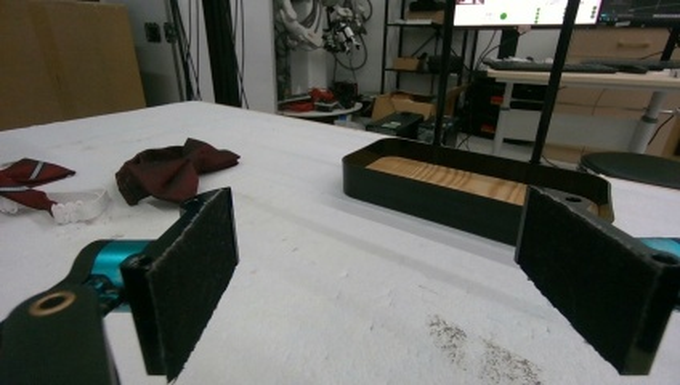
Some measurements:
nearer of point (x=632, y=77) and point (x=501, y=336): point (x=501, y=336)
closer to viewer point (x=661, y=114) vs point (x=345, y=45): point (x=661, y=114)
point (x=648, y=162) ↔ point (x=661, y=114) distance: 76 centimeters
